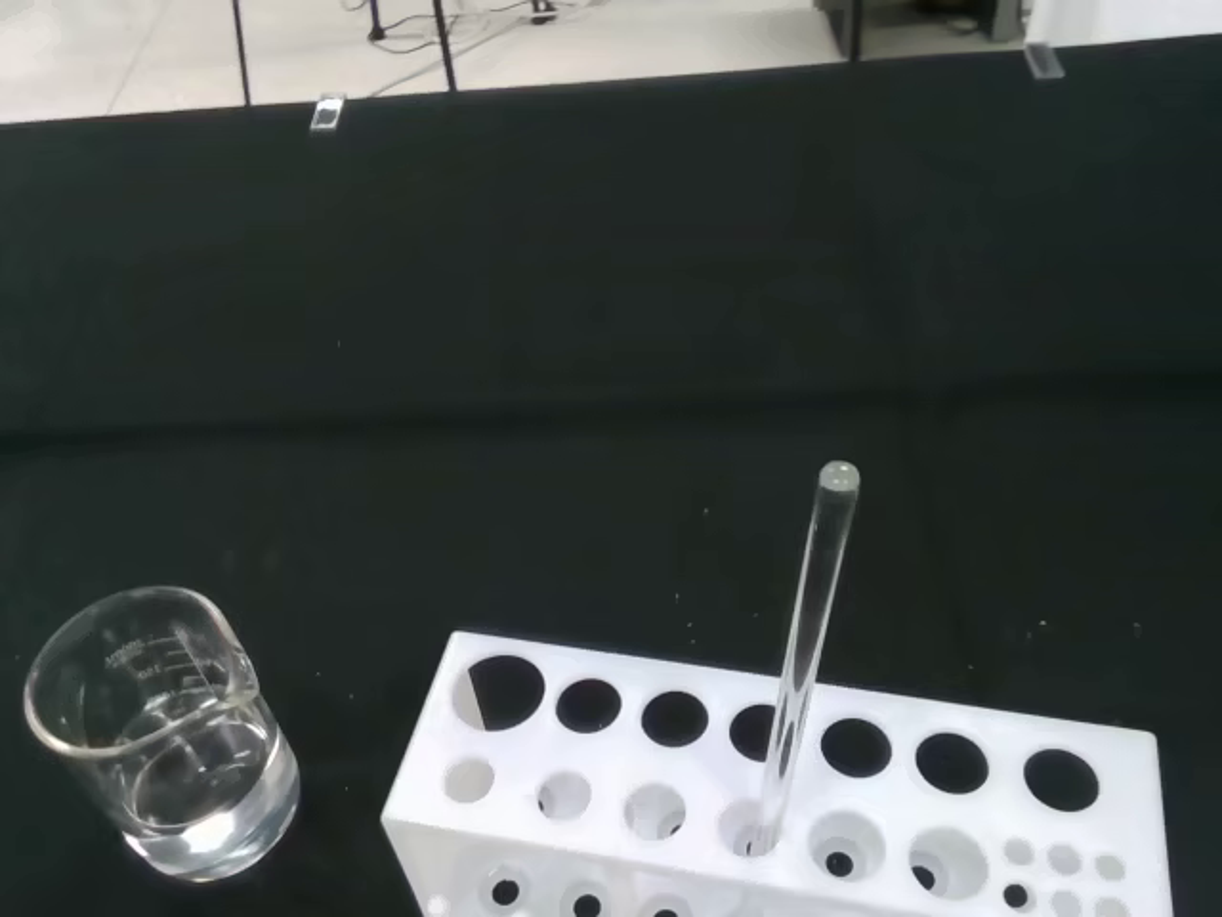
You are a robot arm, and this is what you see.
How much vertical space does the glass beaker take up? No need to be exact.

96 mm.

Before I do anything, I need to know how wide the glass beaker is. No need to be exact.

71 mm.

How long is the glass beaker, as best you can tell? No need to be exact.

113 mm.

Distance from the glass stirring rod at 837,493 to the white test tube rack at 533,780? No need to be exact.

178 mm.

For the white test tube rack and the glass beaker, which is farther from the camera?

The glass beaker.

